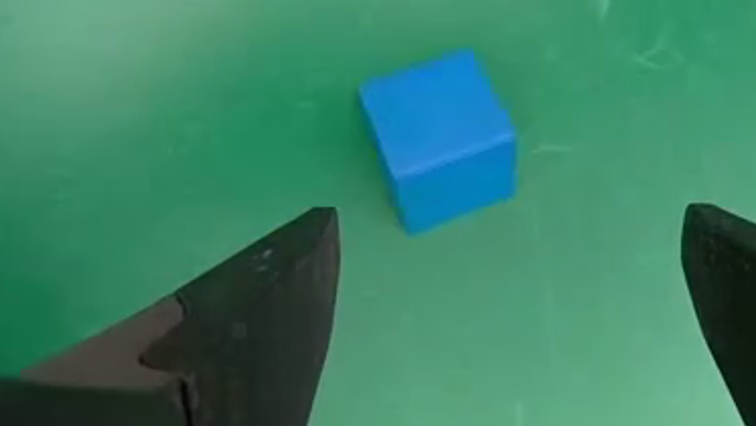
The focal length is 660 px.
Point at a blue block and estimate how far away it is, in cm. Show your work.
Location: (438, 120)
Edge pixels: (420, 65), (469, 209)
Apparent size = sqrt((469 - 420)^2 + (209 - 65)^2) = 152 px
True size ≈ 3.8 cm
Depth = focal length * true size / apparent size = 660 * 3.8 / 152 = 16.5 cm
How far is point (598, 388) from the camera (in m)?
0.19
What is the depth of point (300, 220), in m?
0.10
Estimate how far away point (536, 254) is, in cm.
18.1
